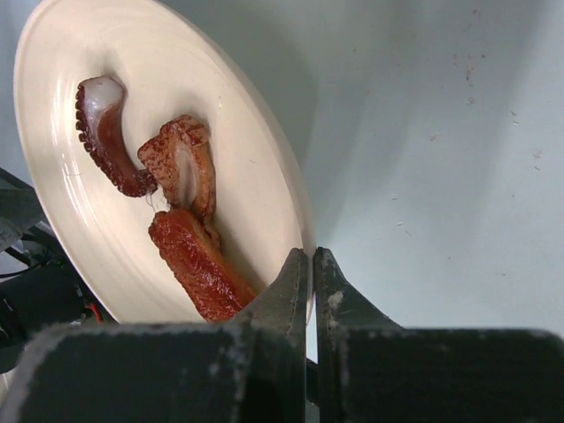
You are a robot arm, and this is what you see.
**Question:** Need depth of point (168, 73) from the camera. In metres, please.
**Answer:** Point (168, 73) sits about 0.176 m away.

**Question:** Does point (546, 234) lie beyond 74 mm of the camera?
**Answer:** Yes

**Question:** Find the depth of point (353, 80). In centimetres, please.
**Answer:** That's 17.4 cm.

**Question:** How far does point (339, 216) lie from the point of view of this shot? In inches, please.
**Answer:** Approximately 7.9 in.

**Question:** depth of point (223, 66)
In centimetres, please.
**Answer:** Roughly 15.2 cm from the viewpoint.

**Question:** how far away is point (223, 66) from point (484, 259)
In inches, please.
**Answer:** ~5.4 in

